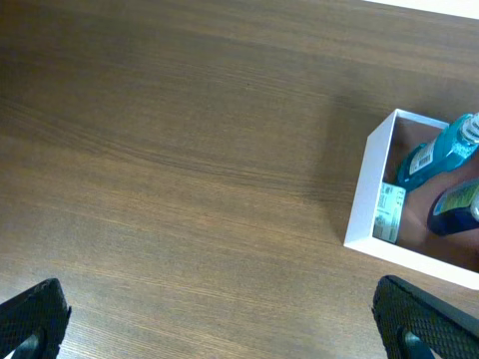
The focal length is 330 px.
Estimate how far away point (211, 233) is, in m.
0.487
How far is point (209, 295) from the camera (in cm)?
46.0
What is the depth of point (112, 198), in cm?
50.4
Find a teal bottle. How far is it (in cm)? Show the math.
Pixel: (441, 155)
Endpoints: (441, 133), (462, 165)
Span in pixels = √((462 − 441)² + (165 − 133)²) = 38 px
Actual span ≈ 4.6 cm
Depth = focal length × actual span / span in pixels = 330 × 4.6 / 38 = 39.9 cm
